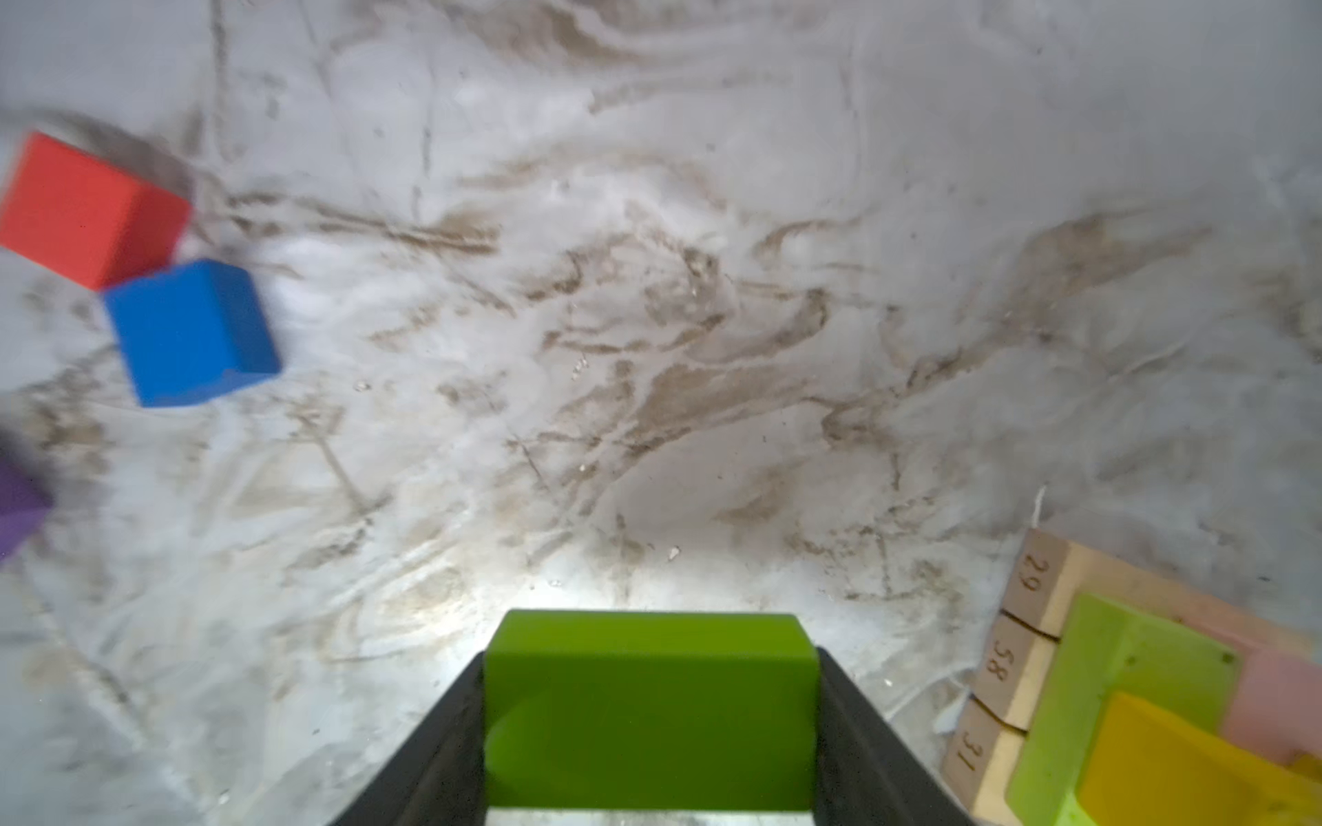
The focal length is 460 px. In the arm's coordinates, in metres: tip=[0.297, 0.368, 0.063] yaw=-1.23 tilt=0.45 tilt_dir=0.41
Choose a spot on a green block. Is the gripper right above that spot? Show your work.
Green block: pixel (640, 710)
Where the gripper would land: (645, 673)
Error right in the picture ~ 0.000 m
Error up in the picture ~ 0.000 m
Picture right, in the arm's axes = (cos(yaw), sin(yaw)) = (cos(-1.23), sin(-1.23)) = (0.334, -0.942)
Picture up, in the arm's axes = (-sin(yaw), cos(yaw)) = (0.942, 0.334)
Move = error right * picture right + error up * picture up = 0.000 * (0.334, -0.942) + 0.000 * (0.942, 0.334) = (0.000, 0.000) m
New position = tip + move = (0.297, 0.368) + (0.000, 0.000) = (0.297, 0.368) m
Distance to move = sqrt(0.000**2 + 0.000**2) = 0.000 m
Lined up (within 0.02 m)? 0.000 < 0.02, so yes
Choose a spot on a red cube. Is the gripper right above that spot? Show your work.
Red cube: pixel (126, 213)
Where the gripper would land: (645, 673)
Error right in the picture ~ -0.135 m
Error up in the picture ~ 0.097 m
Picture right, in the arm's axes = (cos(yaw), sin(yaw)) = (cos(-1.23), sin(-1.23)) = (0.334, -0.942)
Picture up, in the arm's axes = (-sin(yaw), cos(yaw)) = (0.942, 0.334)
Move = error right * picture right + error up * picture up = -0.135 * (0.334, -0.942) + 0.097 * (0.942, 0.334) = (0.046, 0.160) m
New position = tip + move = (0.297, 0.368) + (0.046, 0.160) = (0.343, 0.528) m
Distance to move = sqrt(0.046**2 + 0.160**2) = 0.166 m
Lined up (within 0.02 m)? 0.166 >= 0.02, so no
